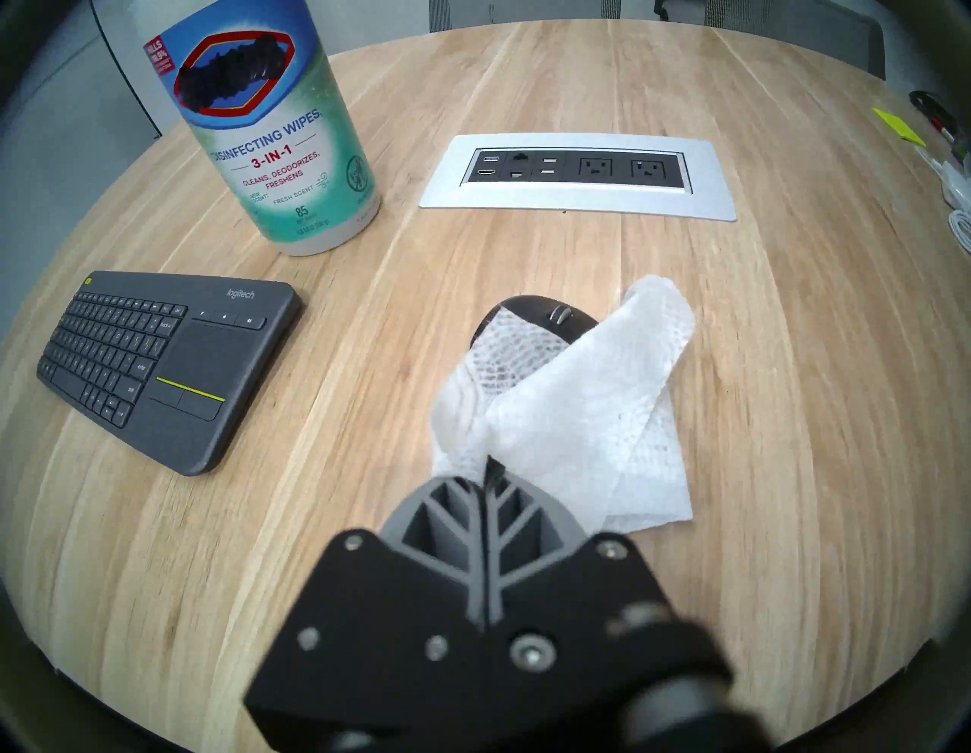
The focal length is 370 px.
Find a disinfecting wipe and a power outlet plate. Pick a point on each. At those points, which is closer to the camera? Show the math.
Disinfecting wipe: pixel (244, 69), depth ≈ 17.1 cm
Power outlet plate: pixel (503, 171), depth ≈ 31.0 cm
Compare the depths: 17.1 < 31.0
Closer to the camera: disinfecting wipe
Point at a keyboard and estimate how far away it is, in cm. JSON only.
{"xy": [160, 356], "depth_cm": 23.8}
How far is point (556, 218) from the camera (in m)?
0.270
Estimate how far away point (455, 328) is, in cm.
22.9
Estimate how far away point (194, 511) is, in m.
0.189
